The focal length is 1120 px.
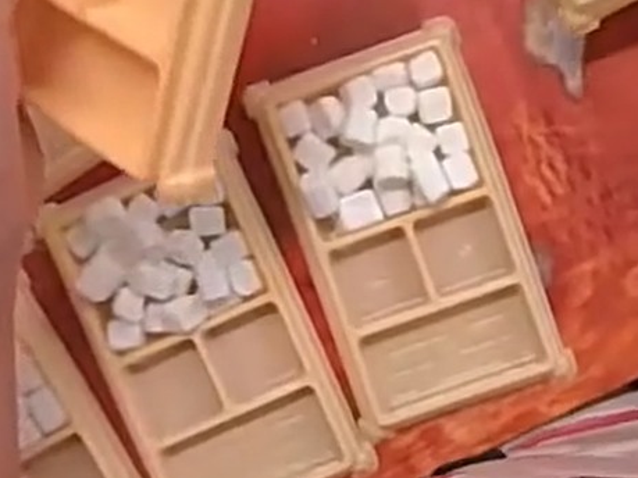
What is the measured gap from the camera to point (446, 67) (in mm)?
405

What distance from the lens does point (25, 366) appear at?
1.353ft

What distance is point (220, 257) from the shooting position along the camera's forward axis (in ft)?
1.343

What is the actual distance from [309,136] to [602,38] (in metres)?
0.113

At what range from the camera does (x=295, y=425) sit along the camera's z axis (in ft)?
1.382

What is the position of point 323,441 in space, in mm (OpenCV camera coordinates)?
(2, 76, 422)

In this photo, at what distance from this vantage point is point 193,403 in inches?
16.51

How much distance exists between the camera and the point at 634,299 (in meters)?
0.416

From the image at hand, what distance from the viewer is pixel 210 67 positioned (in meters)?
0.297

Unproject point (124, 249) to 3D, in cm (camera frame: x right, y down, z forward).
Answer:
(-7.1, 0.4, 40.7)

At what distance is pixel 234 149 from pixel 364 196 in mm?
52

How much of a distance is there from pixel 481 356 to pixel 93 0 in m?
0.197

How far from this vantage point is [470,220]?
0.412 m

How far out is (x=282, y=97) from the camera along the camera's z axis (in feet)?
1.349

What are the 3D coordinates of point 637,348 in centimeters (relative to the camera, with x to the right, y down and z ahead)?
(11.8, 4.0, 41.6)

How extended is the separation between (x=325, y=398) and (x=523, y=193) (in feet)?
0.346

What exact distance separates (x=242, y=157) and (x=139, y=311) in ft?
0.225

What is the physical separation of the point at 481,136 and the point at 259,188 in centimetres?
8.4
